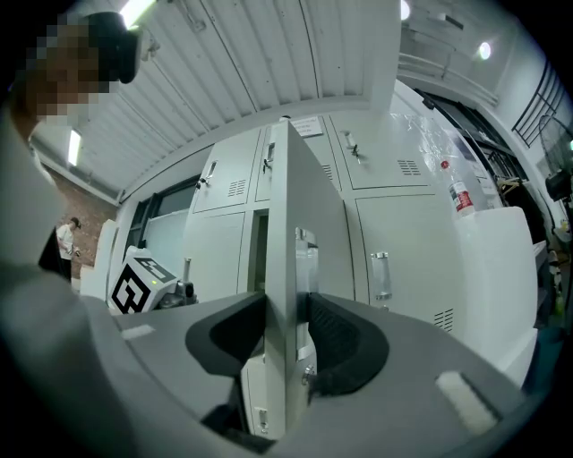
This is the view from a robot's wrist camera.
Q: Which one is closer up, pixel (287, 114) or pixel (206, 215)?
(A) pixel (287, 114) (B) pixel (206, 215)
A: (B) pixel (206, 215)
Q: Any idea how far pixel (241, 347) is from pixel (393, 173)?
(A) 78.5 cm (B) 198.3 cm (C) 124.8 cm (D) 49.4 cm
A: (D) 49.4 cm
Q: Give me the direct distance from pixel (206, 215) to pixel (190, 291).
(A) 78.3 cm (B) 36.3 cm (C) 168.8 cm (D) 16.8 cm
A: (B) 36.3 cm
Q: How much distance separates the camera from pixel (393, 173)?
(A) 33.2 cm (B) 68.0 cm
A: (A) 33.2 cm
Q: How far is pixel (367, 218) from where the picture was taken?
(A) 15.6 cm (B) 7.8 cm (C) 62.3 cm (D) 31.1 cm
A: (D) 31.1 cm
Q: Compare the depth of pixel (190, 291) and pixel (239, 309). Which is farther?
(A) pixel (190, 291) (B) pixel (239, 309)
A: (A) pixel (190, 291)
Q: Does pixel (241, 347) sit beyond the 3 cm mark from the camera?
(A) Yes (B) No
A: (A) Yes
